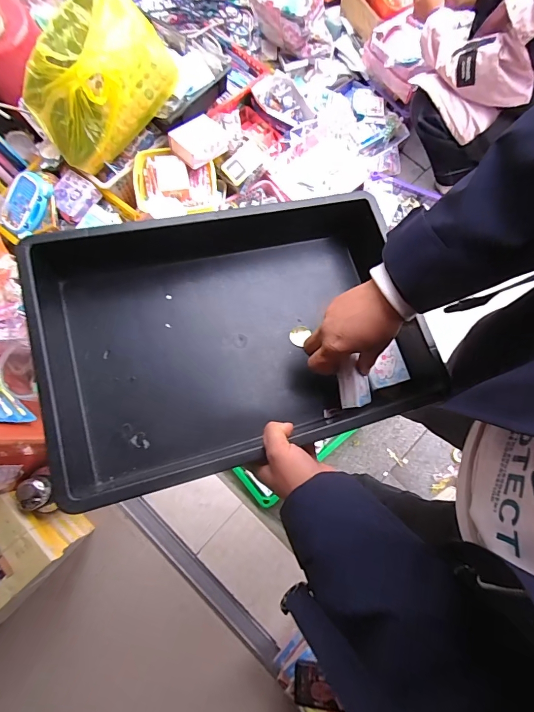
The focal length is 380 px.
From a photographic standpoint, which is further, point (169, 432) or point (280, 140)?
point (280, 140)

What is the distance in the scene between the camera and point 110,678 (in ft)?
3.530

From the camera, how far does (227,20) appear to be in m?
1.291

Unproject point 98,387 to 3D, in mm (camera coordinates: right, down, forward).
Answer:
(-197, 37, 440)

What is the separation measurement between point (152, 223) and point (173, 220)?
23 millimetres

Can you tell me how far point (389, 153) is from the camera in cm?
124.5

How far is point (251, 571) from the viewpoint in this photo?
35.29 inches

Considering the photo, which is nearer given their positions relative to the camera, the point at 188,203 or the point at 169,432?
the point at 169,432

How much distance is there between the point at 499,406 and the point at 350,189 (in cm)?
118.9

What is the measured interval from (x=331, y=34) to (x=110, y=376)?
143.9cm

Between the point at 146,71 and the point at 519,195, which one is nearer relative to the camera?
the point at 519,195

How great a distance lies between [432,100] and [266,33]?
2.107ft

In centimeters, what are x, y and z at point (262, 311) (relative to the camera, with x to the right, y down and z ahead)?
(-0.6, -5.9, 50.7)

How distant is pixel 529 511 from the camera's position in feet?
0.690

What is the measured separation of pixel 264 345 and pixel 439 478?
865 millimetres

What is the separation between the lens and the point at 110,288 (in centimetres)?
47.8

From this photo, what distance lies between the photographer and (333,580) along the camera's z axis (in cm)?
30.2

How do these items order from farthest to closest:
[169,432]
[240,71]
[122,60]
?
[240,71], [122,60], [169,432]

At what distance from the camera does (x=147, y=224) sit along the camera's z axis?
1.403ft

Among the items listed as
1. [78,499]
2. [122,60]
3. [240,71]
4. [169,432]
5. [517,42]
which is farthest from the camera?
[240,71]

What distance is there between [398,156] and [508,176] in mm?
1146

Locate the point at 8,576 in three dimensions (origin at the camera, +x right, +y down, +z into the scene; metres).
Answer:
(-0.508, 0.434, 0.739)

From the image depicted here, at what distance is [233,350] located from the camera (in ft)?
1.577
